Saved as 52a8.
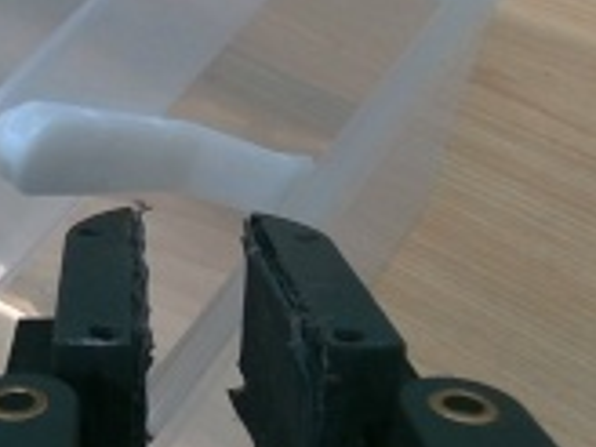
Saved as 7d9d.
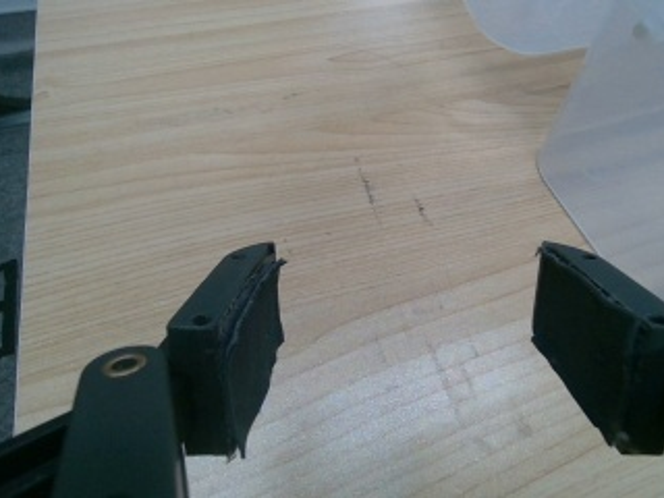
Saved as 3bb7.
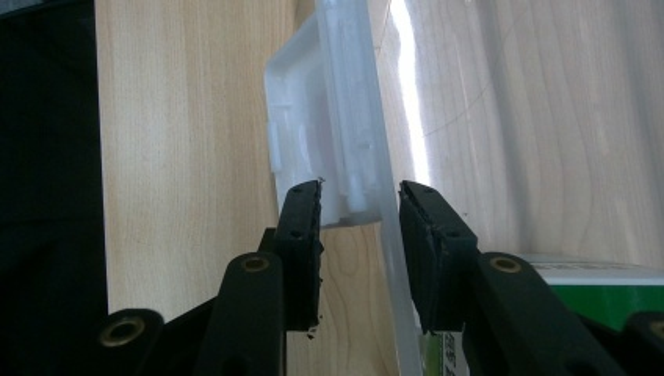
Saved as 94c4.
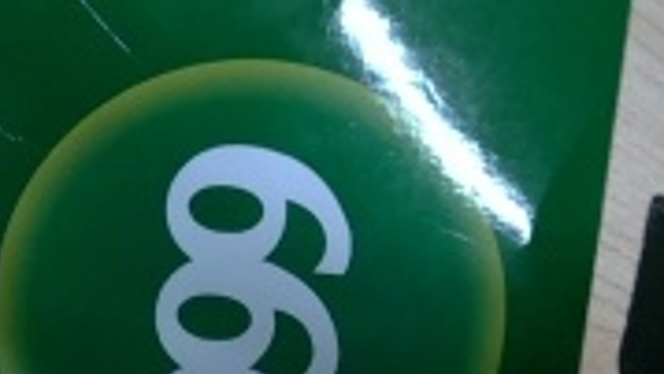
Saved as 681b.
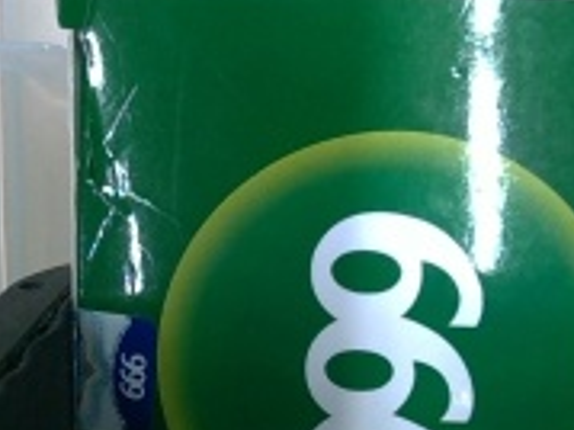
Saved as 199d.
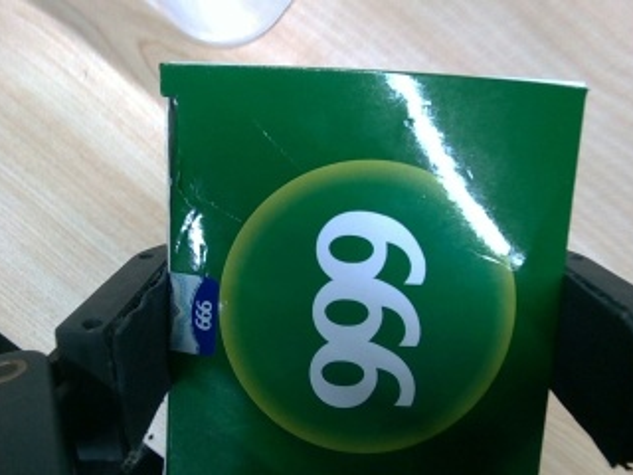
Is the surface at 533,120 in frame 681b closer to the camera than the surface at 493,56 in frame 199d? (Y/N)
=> Y.
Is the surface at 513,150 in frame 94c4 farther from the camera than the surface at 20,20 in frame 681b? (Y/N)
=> N.
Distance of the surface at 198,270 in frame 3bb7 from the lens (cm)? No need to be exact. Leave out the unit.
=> 18
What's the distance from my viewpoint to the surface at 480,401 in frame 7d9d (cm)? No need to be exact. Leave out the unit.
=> 16
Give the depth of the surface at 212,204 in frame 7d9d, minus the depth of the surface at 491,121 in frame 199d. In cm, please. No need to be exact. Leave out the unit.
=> 14
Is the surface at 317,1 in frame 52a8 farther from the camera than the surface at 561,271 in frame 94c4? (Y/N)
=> Y.
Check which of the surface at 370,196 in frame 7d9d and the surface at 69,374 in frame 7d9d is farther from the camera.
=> surface at 370,196 in frame 7d9d
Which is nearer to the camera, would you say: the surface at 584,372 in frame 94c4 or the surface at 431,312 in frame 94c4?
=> surface at 431,312 in frame 94c4
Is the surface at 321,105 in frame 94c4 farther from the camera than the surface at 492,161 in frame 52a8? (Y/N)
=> N.
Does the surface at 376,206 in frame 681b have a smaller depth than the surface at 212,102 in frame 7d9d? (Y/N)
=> Y.
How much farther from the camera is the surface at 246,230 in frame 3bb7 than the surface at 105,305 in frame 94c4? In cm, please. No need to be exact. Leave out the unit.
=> 10
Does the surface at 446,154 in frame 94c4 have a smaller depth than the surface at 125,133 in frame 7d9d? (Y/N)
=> Y.
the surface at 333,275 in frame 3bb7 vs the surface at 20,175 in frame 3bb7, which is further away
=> surface at 20,175 in frame 3bb7
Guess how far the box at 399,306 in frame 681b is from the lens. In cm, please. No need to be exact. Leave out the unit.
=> 8
